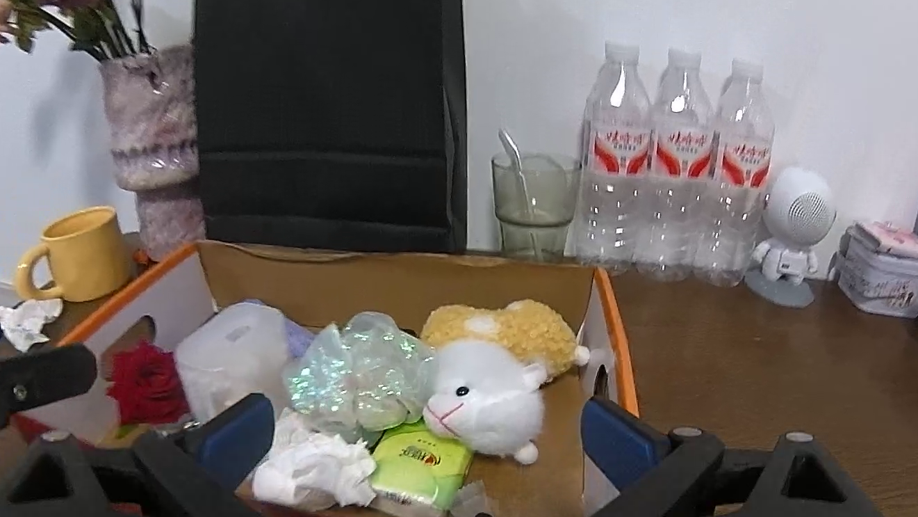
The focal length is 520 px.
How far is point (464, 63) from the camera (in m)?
0.476
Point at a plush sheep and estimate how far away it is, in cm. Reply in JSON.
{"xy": [488, 403], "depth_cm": 25.3}
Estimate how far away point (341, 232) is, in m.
0.476
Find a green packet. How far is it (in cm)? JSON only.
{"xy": [418, 475], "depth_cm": 25.4}
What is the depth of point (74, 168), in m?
0.670
